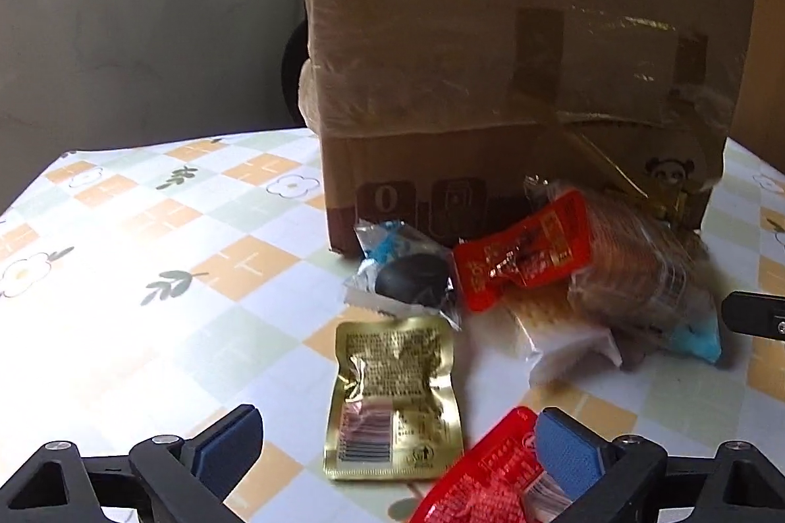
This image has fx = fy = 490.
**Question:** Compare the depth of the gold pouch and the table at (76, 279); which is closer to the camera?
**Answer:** gold pouch

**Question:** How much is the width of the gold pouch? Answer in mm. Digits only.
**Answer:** 56

